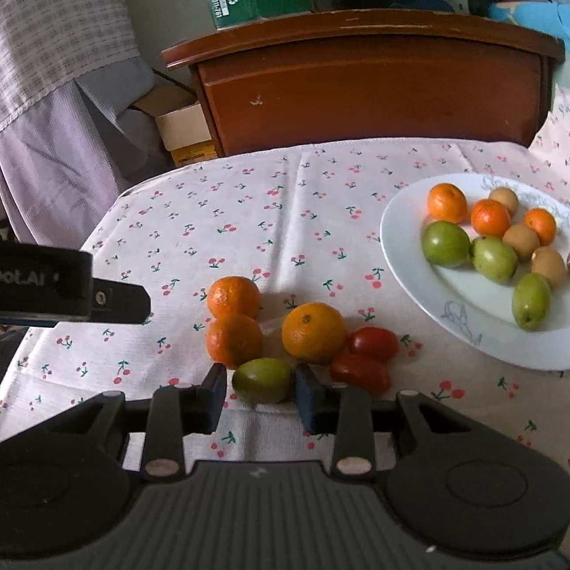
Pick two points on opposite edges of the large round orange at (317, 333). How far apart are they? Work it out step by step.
Physical span ≈ 3.5 cm
Edges: (282, 322), (347, 344)
Apparent span = √((347 - 282)² + (344 - 322)²) = 69 px
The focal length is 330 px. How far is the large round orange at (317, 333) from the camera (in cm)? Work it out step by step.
Depth = focal length × physical span / apparent span = 330 × 3.5 / 69 = 16.7 cm
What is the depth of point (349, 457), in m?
0.060
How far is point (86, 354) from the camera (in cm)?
21.3
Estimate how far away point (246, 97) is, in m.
0.335
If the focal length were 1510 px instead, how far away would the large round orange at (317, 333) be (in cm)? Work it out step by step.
Depth = focal length × physical span / apparent span = 1510 × 3.5 / 69 = 76.6 cm
